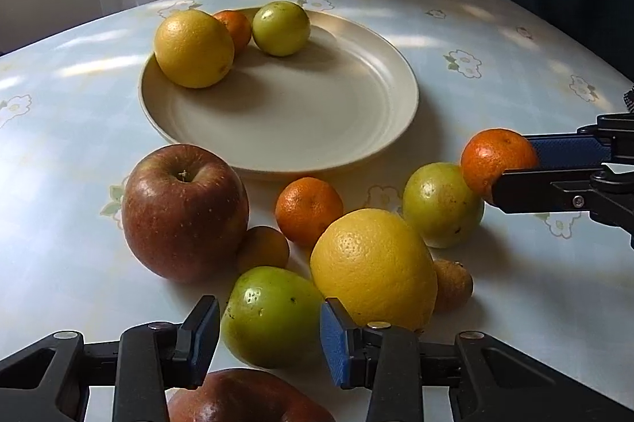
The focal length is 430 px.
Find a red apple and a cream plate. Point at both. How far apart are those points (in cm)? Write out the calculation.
Red apple: at (184, 211), depth ≈ 18.3 cm
Cream plate: at (321, 116), depth ≈ 29.8 cm
Gap across the image ≈ 9.9 cm
Depth gap = 29.8 − 18.3 = 11.5 cm
Distance = √(gap across the image² + depth gap²) = √(9.9² + 11.5²) = 15.2 cm
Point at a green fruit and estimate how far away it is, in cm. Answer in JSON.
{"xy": [281, 28], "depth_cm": 31.8}
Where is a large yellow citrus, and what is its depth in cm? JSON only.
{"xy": [373, 268], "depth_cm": 17.5}
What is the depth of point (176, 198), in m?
0.184
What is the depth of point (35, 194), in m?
0.256
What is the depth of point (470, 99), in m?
0.323
